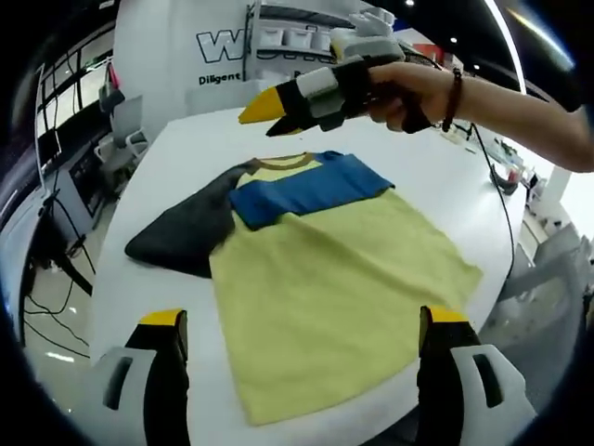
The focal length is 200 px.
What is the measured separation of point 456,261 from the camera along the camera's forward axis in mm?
242

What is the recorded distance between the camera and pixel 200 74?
5.478 ft

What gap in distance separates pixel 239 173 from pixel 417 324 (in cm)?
35.7

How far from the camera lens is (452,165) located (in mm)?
575

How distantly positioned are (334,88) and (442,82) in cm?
10.4

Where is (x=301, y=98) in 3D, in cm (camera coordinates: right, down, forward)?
(0.0, -11.1, 15.2)

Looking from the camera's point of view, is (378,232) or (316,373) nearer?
(316,373)

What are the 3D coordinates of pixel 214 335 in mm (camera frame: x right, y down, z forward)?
(-86, 112, 158)

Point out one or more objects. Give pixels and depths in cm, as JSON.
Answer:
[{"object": "lettered white wall", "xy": [223, 70], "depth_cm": 177.3}, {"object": "brown collar", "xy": [288, 161], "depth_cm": 40.9}, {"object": "white table", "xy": [185, 139], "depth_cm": 52.6}, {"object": "yellow T-shirt", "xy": [342, 298], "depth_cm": 19.9}]

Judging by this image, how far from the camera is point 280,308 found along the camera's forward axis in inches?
7.32

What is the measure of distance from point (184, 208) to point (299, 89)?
23.3cm

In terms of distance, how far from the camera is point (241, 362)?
14.1 cm

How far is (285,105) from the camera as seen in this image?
6.13 inches

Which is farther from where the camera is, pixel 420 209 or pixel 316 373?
pixel 420 209

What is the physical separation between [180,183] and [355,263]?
1.162ft

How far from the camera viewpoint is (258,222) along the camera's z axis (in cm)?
26.3

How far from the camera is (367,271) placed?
0.225 meters

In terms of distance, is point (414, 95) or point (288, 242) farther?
point (288, 242)
